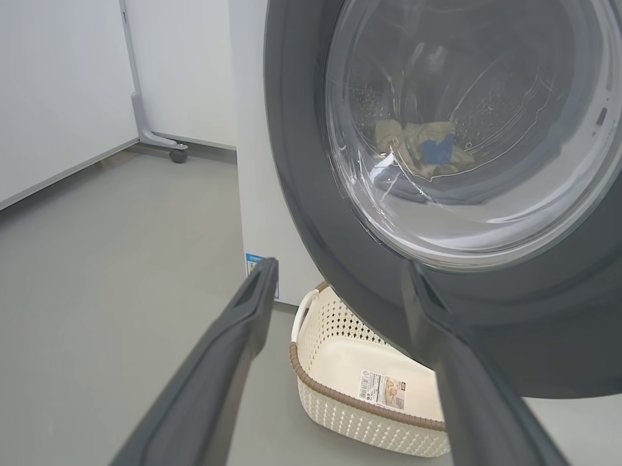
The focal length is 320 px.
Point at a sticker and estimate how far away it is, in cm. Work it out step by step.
Pixel: (381, 388)
Endpoints: (360, 384), (405, 396)
Size in the image = sqrt((405 - 360)^2 + (396 - 384)^2) = 47 px
Physical size ≈ 7.8 cm
Distance = focal length * physical size / size in the image = 320 * 7.8 / 47 = 53.1 cm
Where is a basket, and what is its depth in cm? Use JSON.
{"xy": [346, 363], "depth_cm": 58.7}
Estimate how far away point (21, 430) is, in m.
0.447
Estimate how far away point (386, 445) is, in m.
0.439
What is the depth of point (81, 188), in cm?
101.9
